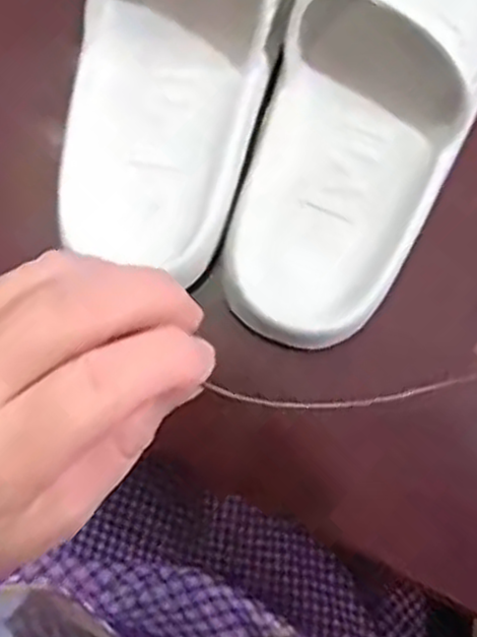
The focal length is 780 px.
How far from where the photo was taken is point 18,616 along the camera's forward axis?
336 mm

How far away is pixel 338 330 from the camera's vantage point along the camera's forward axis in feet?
1.267

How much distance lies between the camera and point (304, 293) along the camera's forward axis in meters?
0.391

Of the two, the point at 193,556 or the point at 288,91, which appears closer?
the point at 288,91

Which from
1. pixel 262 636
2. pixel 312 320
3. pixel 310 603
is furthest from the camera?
pixel 310 603

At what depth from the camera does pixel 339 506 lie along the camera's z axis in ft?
1.883

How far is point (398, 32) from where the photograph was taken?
41.7 cm

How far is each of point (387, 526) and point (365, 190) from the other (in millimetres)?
270

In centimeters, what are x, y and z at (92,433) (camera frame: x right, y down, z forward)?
(-3.7, 2.9, 20.2)

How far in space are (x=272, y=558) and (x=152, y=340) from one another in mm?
408

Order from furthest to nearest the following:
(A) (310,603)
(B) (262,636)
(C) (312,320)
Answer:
(A) (310,603) → (B) (262,636) → (C) (312,320)

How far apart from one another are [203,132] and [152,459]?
0.957 feet

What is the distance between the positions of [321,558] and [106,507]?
0.159 meters

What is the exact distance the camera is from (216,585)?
0.530 m

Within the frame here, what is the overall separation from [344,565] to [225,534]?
0.089 m

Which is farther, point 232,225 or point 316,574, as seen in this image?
point 316,574

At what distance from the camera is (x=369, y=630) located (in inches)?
21.36

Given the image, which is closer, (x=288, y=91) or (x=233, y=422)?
(x=288, y=91)

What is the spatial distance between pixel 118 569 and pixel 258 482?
0.119 metres

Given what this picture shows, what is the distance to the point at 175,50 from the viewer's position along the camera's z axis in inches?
15.87

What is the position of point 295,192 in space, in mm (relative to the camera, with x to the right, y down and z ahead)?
(29, -64, 396)

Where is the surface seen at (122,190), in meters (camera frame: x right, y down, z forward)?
(-0.058, -0.064, 0.388)

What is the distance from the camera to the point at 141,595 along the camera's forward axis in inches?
20.00
